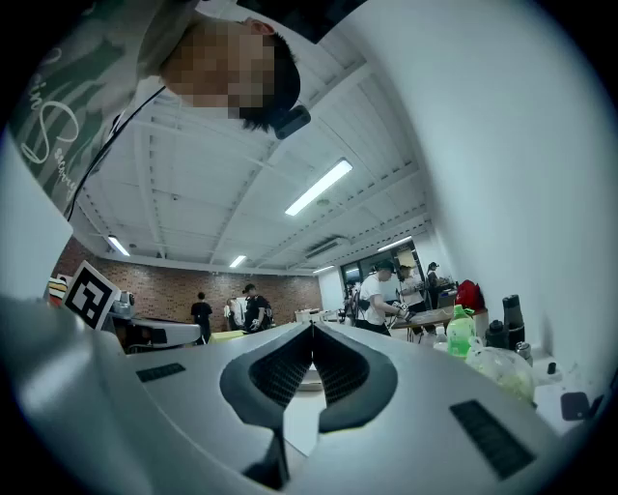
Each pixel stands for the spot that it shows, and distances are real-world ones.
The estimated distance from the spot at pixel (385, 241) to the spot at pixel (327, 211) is 2.936 m.
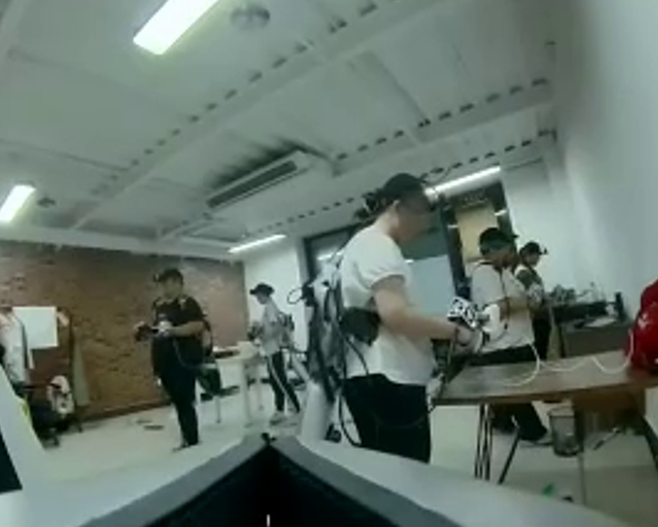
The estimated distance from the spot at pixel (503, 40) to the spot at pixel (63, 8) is 3.070 m.
